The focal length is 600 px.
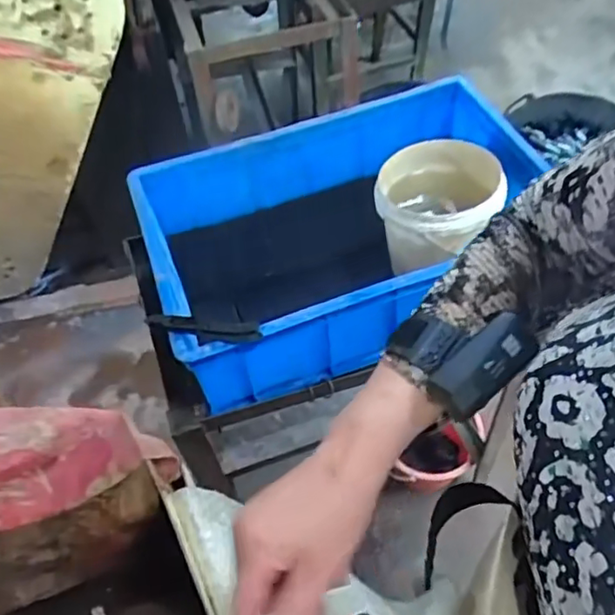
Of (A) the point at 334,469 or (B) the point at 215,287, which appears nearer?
(A) the point at 334,469

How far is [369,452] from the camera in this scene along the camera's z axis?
1.178 feet

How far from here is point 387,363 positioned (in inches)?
15.22

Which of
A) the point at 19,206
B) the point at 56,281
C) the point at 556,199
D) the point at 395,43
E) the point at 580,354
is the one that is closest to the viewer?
the point at 580,354

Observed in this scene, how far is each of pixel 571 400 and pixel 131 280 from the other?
4.912 feet

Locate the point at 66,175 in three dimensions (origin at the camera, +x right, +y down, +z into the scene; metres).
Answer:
(-0.496, -0.272, 1.252)

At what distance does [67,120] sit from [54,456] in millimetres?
944

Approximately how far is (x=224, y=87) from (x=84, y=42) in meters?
0.903

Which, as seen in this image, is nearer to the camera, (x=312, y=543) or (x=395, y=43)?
(x=312, y=543)

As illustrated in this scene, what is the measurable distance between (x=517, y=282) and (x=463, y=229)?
34.3 centimetres

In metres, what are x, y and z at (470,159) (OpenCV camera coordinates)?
(0.223, -0.201, 0.824)

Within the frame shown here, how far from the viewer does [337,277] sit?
93.5 centimetres

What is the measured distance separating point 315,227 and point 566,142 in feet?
4.030

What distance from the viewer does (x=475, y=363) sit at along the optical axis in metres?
0.350

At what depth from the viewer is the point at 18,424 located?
0.477 m

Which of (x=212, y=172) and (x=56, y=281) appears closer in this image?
(x=212, y=172)

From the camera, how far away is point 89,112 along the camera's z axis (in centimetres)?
121.6

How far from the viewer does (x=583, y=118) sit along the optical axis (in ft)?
6.191

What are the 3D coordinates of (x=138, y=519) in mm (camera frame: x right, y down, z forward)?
(-146, 184, 522)

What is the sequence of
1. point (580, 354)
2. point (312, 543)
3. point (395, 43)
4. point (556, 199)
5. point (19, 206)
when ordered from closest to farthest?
1. point (580, 354)
2. point (312, 543)
3. point (556, 199)
4. point (19, 206)
5. point (395, 43)

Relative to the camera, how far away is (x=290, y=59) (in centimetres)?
204.1

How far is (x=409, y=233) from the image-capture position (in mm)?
751

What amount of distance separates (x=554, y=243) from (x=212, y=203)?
2.064ft
